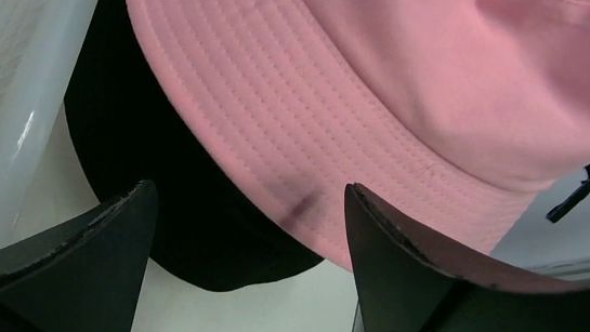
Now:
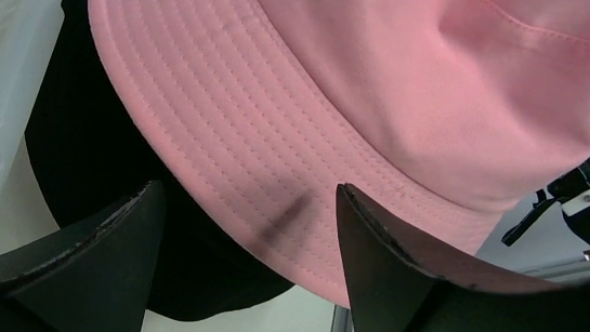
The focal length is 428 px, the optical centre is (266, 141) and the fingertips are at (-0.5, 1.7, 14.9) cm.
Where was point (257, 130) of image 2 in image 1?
[287, 107]
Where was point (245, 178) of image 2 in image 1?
[275, 154]
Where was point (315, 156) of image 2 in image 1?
[345, 133]
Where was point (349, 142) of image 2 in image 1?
[379, 119]
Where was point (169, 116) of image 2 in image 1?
[202, 92]
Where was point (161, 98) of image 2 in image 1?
[194, 75]
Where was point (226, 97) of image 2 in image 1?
[258, 74]
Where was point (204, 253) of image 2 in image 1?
[233, 227]
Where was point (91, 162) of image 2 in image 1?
[127, 135]
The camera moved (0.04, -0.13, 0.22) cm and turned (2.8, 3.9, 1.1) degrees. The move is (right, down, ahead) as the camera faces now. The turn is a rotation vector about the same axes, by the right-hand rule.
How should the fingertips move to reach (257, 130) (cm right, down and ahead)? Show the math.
In image 1: (287, 107)
Lens distortion: small
Without the rotation = (287, 107) rotated by (-2.8, -3.9, -1.1) degrees = (257, 128)
Parallax in y = 128 - 130 = -2 px, too small to triangulate
Estimated depth: about 16.1 cm
Right of the camera = (x - centre x) * depth / focal length = (257 - 266) * 16.1 / 428 = -0.3 cm
Down from the camera = (y - centre y) * depth / focal length = (130 - 141) * 16.1 / 428 = -0.4 cm
Offset = (right, down, depth) - fingertips = (-0.3, -0.4, 16.1) - (-0.5, 1.7, 14.9) = (0.2, -2.1, 1.2) cm
Would closing now pinch that exact spot? no
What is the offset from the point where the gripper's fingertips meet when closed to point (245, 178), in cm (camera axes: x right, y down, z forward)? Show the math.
In image 1: (275, 154)
Lens distortion: small
Without the rotation = (275, 154) rotated by (-2.8, -3.9, -1.1) degrees = (246, 175)
Parallax in y = 175 - 178 = -3 px, too small to triangulate
Estimated depth: about 15.8 cm
Right of the camera = (x - centre x) * depth / focal length = (245 - 266) * 15.8 / 428 = -0.8 cm
Down from the camera = (y - centre y) * depth / focal length = (178 - 141) * 15.8 / 428 = 1.4 cm
Offset = (right, down, depth) - fingertips = (-0.8, 1.4, 15.8) - (-0.5, 1.7, 14.9) = (-0.3, -0.3, 0.9) cm
Would closing now pinch that exact spot? maybe
